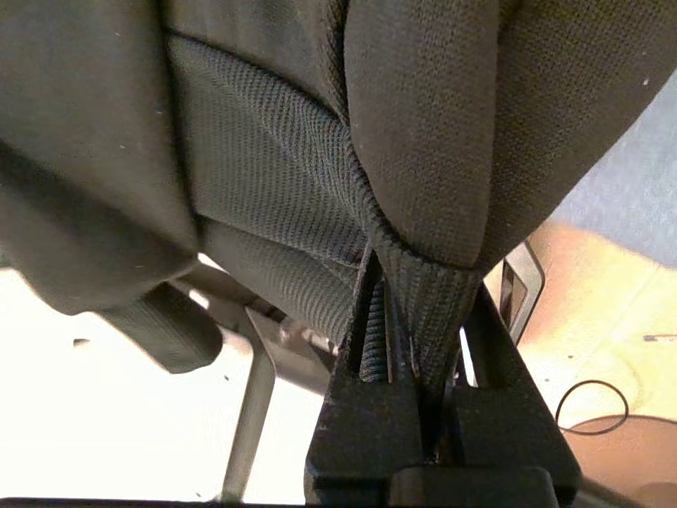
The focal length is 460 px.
Input: camera to the surface at <280, 361> distance pls
I need it in cm. Just the number.
Output: 30.7
Input: Tell me how far into the scene the surface at <665, 487> sits, measured from the camera. I need it in cm. Just the number.
Output: 86.2
Input: So how far away from us is the surface at <285, 398> in this picture? I need it in cm. Just the number.
Output: 30.4
Input: Camera distance of the surface at <672, 180>? I need it in cm. Just the number.
Output: 16.9
Input: Say the depth of the surface at <643, 237>. I need it in cm. Just the number.
Output: 19.3
Input: Let me know whether the surface at <665, 312> is farther from the camera than 100 cm.
Output: nope
